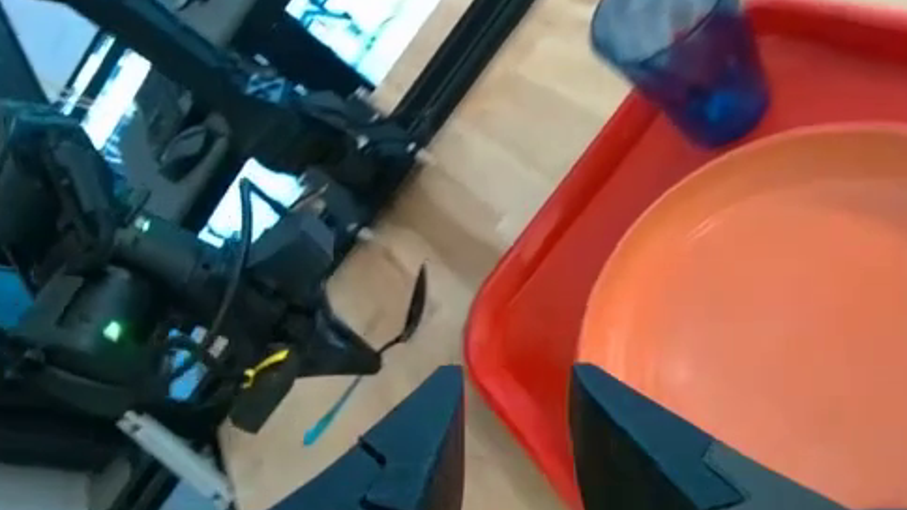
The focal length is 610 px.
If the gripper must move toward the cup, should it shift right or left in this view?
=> Right
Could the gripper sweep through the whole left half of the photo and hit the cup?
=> No
